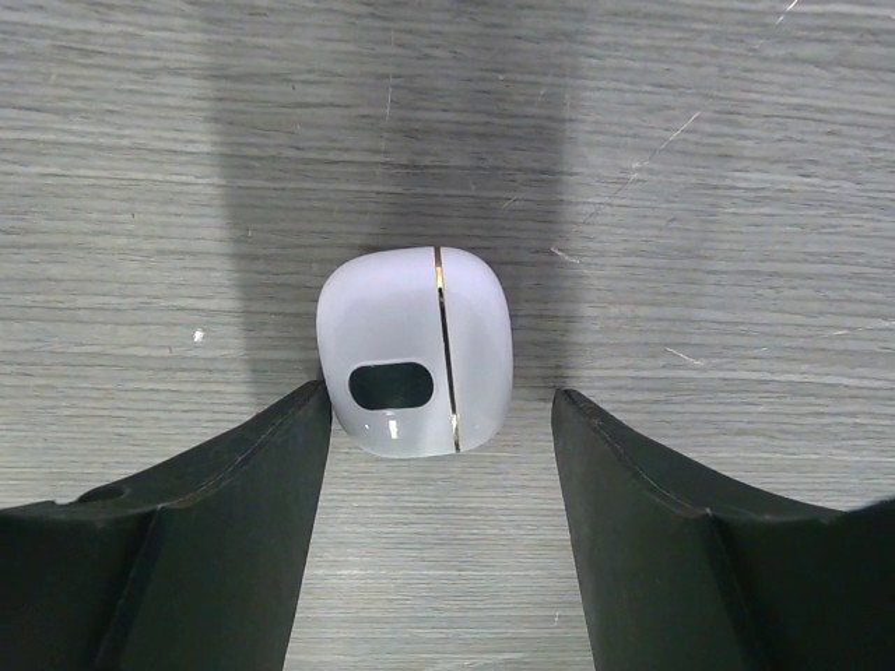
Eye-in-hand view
Question: Fingertips to the cream charging case seen at 414,338: how far in cm? A rough figure will do.
Answer: approx 3 cm

